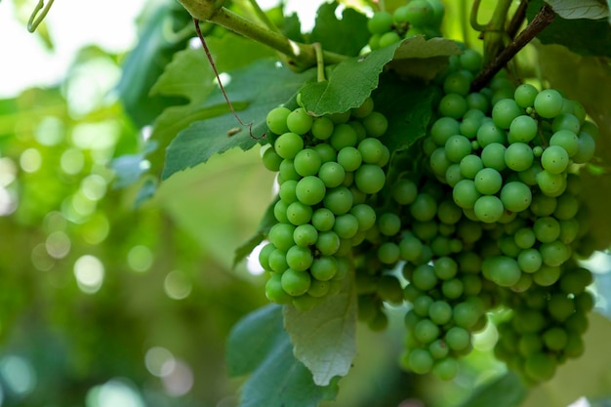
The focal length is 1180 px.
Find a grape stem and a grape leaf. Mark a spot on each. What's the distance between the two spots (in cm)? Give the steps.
Grape stem: pixel (514, 47), depth: about 62.1 cm
Grape leaf: pixel (369, 71), depth: about 60.2 cm
Gap across the image: about 7.9 cm
Depth gap = 62.1 - 60.2 = 1.9 cm
Straight-line distance = sqrt(gap across the image^2 + depth gap^2) = sqrt(7.9^2 + 1.9^2) = 8.1 cm
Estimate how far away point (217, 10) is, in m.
0.580
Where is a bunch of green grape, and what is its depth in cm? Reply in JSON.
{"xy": [319, 197], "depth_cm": 58.0}
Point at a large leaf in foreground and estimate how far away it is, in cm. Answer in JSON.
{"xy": [221, 120], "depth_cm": 66.6}
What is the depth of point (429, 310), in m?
0.649
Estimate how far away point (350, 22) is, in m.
0.677
